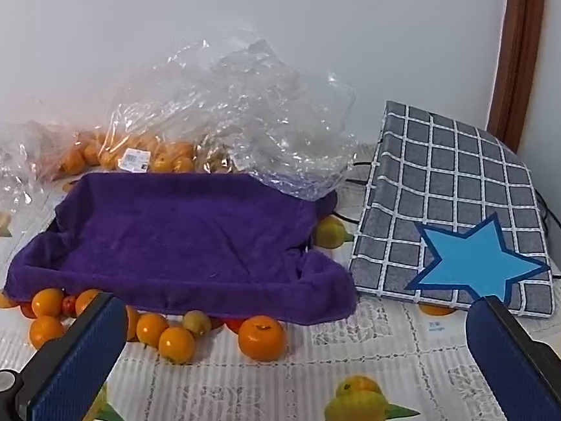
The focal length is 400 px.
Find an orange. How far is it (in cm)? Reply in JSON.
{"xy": [262, 336], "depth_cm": 32.8}
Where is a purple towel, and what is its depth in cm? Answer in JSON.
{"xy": [219, 245], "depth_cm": 46.4}
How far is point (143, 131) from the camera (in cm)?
61.7
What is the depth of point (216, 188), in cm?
53.9
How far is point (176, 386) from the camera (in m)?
0.309
